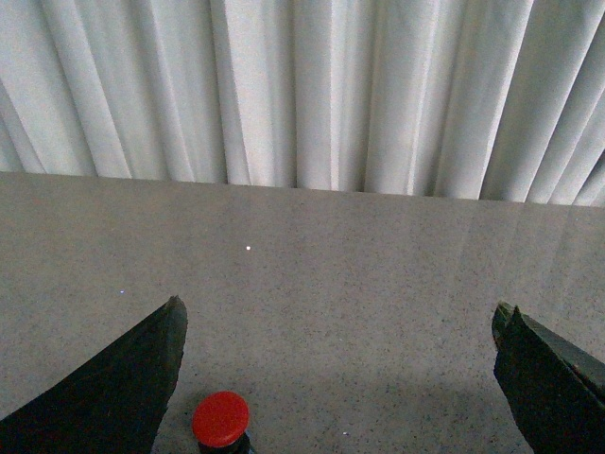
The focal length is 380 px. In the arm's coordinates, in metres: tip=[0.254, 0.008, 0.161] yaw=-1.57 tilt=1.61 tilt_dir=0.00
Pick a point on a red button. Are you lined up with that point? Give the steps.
Red button: pixel (220, 420)
Spot straight below the gripper: below the image
Offset right in the image ≈ -0.059 m
Offset up in the image ≈ 0.084 m
Image right, in the arm's axes = (cos(yaw), sin(yaw)) = (cos(-1.57), sin(-1.57)) = (0.001, -1.000)
Image up, in the arm's axes = (-sin(yaw), cos(yaw)) = (1.000, 0.001)
Move = offset right × image right + offset up × image up = -0.059 × (0.001, -1.000) + 0.084 × (1.000, 0.001) = (0.084, 0.059) m
Goal = tip + move = (0.254, 0.008) + (0.084, 0.059) = (0.338, 0.067) m
Distance to move = √(0.084² + 0.059²) = 0.103 m
Lined up (within 0.02 m)? 0.103 ≥ 0.02, so no
